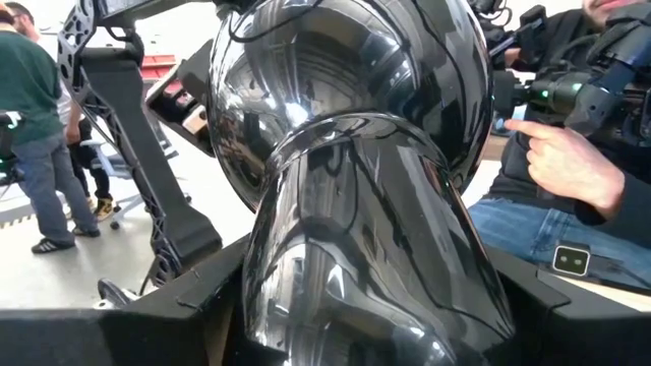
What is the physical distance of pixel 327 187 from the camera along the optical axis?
0.234ft

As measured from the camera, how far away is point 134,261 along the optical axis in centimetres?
215.7

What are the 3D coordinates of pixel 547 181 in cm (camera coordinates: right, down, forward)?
(29.0, -0.5, 43.1)

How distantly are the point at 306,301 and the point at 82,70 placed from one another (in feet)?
1.362

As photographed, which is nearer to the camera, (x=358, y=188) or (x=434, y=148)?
(x=358, y=188)

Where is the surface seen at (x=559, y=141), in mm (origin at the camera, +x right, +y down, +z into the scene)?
(284, -53, 398)

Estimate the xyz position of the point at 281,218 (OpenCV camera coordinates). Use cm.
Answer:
(-1.0, 0.7, 7.2)

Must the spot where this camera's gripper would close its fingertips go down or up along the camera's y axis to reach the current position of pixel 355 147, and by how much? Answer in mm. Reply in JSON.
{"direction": "up", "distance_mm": 28}

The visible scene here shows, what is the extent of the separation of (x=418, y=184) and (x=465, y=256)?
0.058 ft

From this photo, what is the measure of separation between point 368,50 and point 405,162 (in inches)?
1.38

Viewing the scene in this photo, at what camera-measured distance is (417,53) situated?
0.091 metres

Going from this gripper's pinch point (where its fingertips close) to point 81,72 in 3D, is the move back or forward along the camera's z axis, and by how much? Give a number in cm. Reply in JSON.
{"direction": "forward", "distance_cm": 24.2}

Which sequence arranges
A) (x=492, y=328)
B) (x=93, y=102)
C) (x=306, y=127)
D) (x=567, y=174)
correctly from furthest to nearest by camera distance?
(x=567, y=174)
(x=93, y=102)
(x=306, y=127)
(x=492, y=328)

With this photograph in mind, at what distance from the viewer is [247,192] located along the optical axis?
108mm

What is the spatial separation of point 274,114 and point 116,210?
313.4 centimetres

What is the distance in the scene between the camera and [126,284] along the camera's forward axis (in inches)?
76.70

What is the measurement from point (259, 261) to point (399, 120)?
52 mm

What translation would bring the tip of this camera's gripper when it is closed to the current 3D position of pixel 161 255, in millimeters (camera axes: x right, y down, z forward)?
(-220, 70, 305)

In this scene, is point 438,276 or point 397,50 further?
point 397,50

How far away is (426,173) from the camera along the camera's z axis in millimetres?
76

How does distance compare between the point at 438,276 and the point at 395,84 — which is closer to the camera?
the point at 438,276

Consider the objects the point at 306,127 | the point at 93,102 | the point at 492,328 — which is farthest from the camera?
the point at 93,102

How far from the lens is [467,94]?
9.8 cm

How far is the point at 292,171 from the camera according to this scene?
0.078 meters

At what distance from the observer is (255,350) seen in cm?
6.1

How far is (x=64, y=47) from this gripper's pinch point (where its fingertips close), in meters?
0.419

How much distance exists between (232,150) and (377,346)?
0.235 feet
